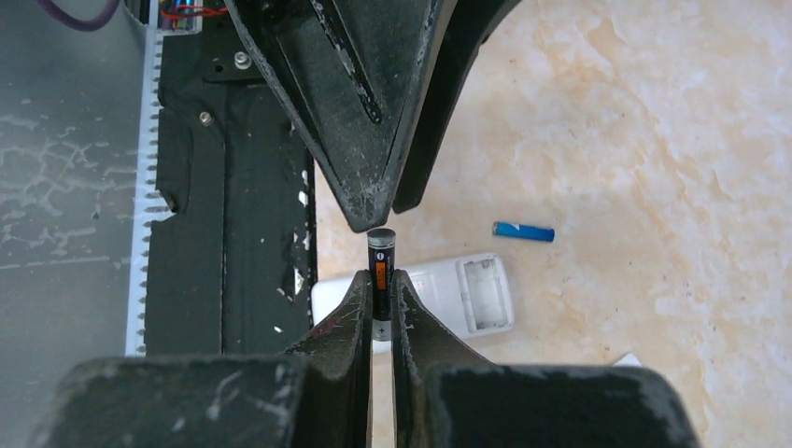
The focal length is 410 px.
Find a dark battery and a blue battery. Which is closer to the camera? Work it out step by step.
Dark battery: at (380, 235), depth: about 13.8 cm
Blue battery: at (516, 231), depth: about 28.8 cm
Compare the depths: 13.8 < 28.8
Closer: dark battery
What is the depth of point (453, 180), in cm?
30.5
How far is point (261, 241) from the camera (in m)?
0.29
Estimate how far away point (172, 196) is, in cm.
29.5
